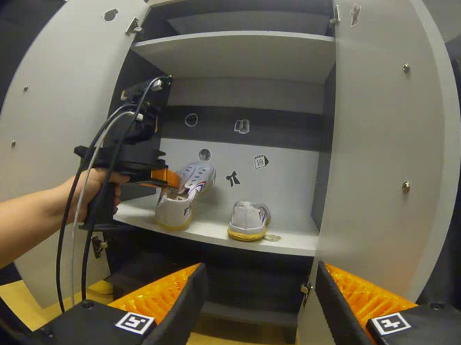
Wider than 1 in? I mean the shoe at [251, 216].
A: No
B: Yes
B: Yes
depth of the shoe at [251, 216]
A: 22.2 in
B: 6.3 in
C: 9.6 in
D: 14.6 in
D: 14.6 in
